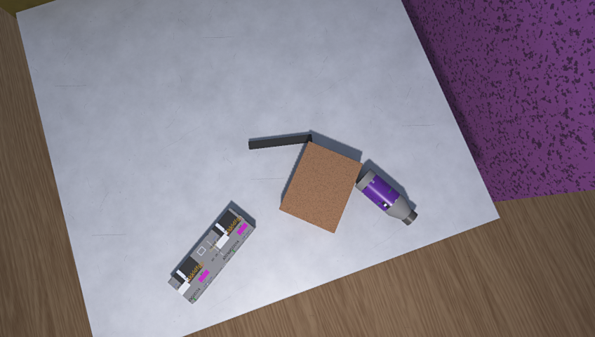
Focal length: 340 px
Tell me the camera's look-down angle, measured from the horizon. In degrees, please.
About 80 deg.
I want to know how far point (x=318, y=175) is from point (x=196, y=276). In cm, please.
About 30 centimeters.
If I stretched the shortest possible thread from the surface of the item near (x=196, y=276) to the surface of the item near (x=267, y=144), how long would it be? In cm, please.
About 12 centimeters.
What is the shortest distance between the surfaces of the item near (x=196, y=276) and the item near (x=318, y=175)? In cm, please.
About 6 centimeters.
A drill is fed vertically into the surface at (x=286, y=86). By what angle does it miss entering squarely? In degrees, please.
About 0 deg.
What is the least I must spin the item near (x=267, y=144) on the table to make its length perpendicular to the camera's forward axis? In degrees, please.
About 7 deg.
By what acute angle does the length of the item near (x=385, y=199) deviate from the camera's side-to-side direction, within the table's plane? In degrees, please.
About 42 deg.
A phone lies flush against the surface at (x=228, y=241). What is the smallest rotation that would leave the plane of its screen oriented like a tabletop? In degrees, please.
About 0 deg.
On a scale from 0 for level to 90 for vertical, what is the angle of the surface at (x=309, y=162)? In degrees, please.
About 0 deg.
